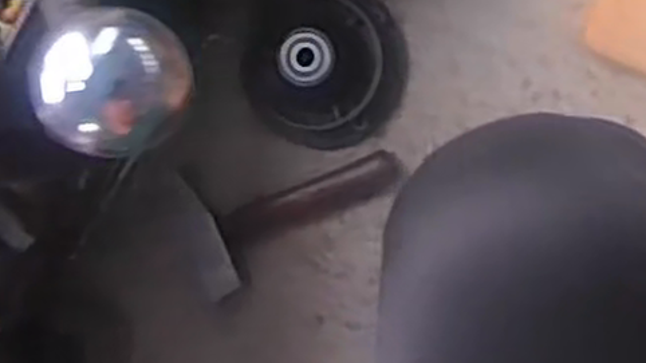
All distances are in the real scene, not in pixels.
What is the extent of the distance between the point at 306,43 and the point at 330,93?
65 millimetres

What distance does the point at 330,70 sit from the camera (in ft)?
2.68

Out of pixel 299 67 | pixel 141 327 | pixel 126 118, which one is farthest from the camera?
pixel 141 327

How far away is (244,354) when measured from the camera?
898 mm

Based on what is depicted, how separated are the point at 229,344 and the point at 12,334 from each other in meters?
0.19

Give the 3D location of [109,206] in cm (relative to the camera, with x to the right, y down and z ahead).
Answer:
(-19.5, 2.3, 92.0)

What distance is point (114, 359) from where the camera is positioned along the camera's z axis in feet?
2.99

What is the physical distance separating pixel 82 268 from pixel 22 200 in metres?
0.08

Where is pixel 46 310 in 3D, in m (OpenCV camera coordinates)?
(-0.248, 0.115, 0.911)

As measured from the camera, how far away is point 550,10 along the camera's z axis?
0.83 metres

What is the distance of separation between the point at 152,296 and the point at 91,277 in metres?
0.06

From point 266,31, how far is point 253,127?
0.09 metres

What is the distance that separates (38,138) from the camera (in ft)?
2.86

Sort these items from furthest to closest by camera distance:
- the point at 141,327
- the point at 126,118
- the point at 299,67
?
the point at 141,327 > the point at 299,67 > the point at 126,118

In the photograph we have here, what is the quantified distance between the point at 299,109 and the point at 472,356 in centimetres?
48.9

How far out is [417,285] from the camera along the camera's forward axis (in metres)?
0.40

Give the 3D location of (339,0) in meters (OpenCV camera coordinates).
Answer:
(0.015, -0.158, 0.851)

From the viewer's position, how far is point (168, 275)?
2.953ft

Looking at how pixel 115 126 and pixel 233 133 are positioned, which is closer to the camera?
pixel 115 126

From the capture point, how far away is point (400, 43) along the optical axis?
85.6 cm

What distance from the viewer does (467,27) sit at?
0.85 meters

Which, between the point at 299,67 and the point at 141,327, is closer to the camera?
the point at 299,67

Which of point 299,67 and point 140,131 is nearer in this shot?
point 140,131
